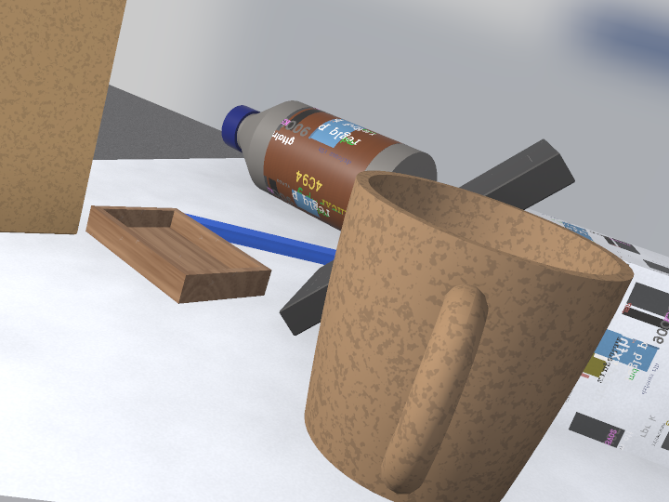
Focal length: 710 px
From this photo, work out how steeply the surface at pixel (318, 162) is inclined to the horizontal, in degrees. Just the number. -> 76
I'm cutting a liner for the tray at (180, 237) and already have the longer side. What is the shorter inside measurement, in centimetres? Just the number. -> 3.7
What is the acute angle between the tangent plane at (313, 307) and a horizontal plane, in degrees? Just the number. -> 90
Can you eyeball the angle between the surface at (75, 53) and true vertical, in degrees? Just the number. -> 0
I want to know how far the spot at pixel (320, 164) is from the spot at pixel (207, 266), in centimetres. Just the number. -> 13.0
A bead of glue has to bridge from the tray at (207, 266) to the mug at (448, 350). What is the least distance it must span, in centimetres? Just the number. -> 6.3
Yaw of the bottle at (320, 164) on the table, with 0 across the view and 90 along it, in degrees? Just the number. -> 39
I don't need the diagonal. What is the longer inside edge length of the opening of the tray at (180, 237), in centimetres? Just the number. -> 6.2
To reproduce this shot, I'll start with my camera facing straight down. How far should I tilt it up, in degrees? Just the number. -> 74
